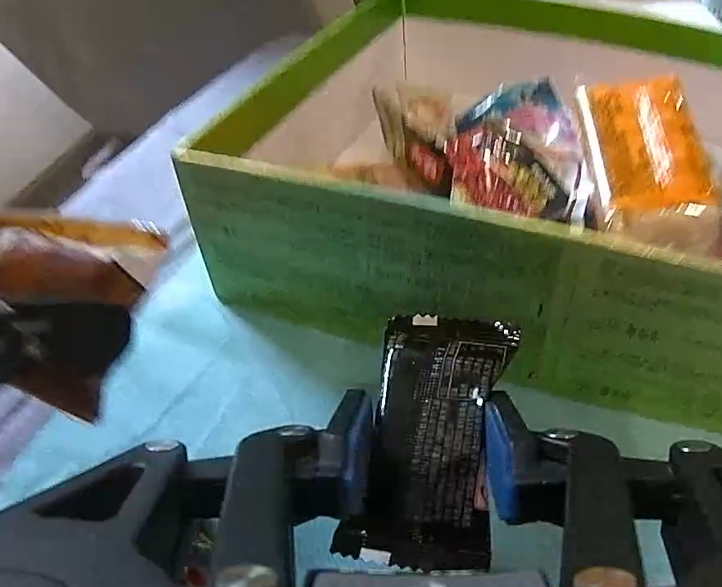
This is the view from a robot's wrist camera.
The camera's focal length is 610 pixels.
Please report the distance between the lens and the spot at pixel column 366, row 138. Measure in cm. Roughly 32.2 centimetres
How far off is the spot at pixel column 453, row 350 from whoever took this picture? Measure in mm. Roughly 138 millimetres
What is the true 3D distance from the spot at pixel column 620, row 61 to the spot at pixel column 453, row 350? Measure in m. Roughly 0.250 metres
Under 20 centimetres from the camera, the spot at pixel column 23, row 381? Yes
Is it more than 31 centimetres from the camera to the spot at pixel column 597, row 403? No
